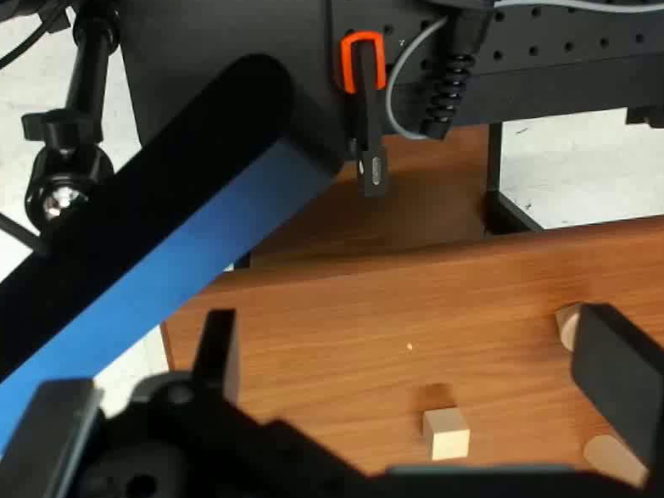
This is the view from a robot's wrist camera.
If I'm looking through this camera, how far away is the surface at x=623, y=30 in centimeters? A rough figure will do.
45 centimeters
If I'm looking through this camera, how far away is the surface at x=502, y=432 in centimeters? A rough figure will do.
57 centimeters
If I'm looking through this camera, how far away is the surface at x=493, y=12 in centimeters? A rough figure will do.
41 centimeters
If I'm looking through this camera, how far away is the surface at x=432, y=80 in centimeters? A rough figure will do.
44 centimeters
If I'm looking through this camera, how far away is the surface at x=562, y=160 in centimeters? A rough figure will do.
131 centimeters
